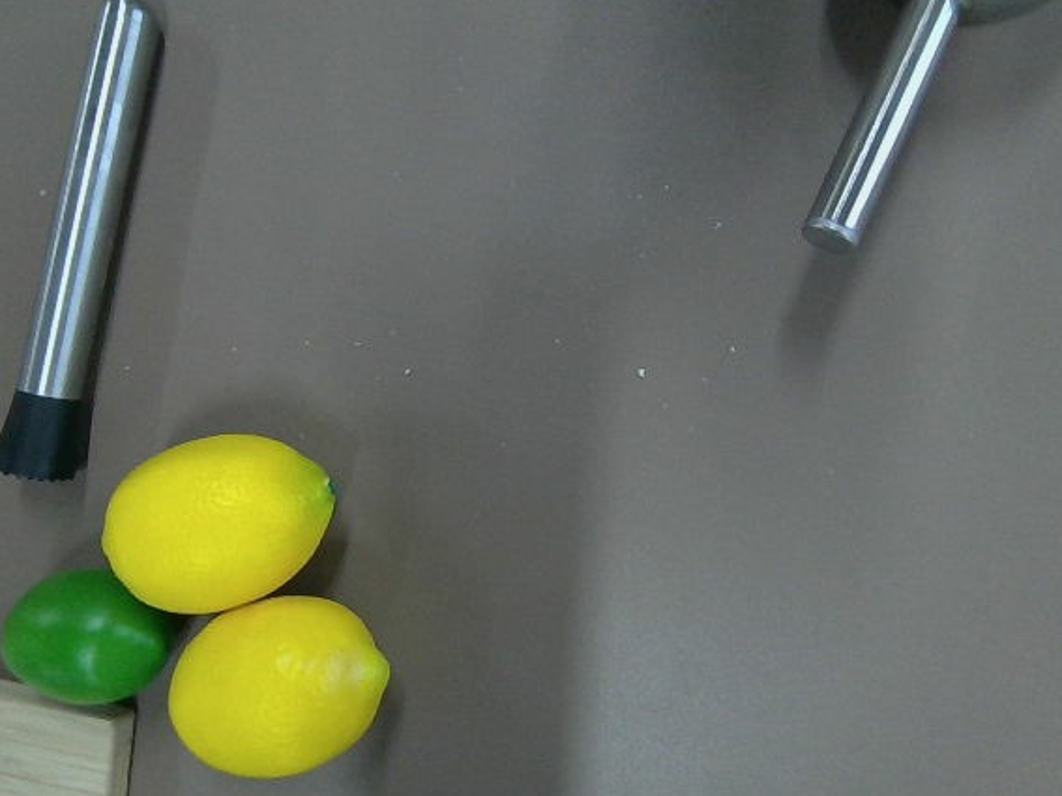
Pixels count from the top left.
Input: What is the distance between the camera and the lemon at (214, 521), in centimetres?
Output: Around 31.5 centimetres.
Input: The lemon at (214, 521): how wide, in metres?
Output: Around 0.084 metres across.
